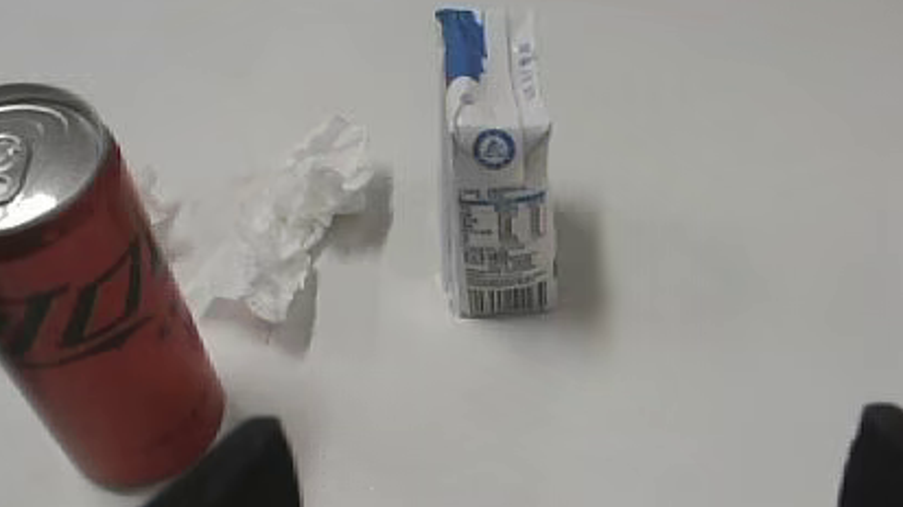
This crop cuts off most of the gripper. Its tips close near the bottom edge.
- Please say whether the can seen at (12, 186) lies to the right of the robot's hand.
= No
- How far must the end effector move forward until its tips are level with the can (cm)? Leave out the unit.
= 16.1
